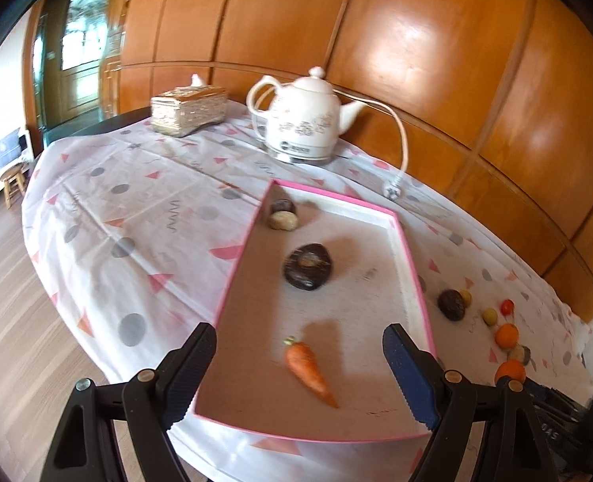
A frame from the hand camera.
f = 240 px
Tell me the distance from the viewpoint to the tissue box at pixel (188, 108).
0.447 m
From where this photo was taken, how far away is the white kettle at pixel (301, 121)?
0.406 m
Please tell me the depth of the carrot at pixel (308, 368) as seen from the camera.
0.161 m
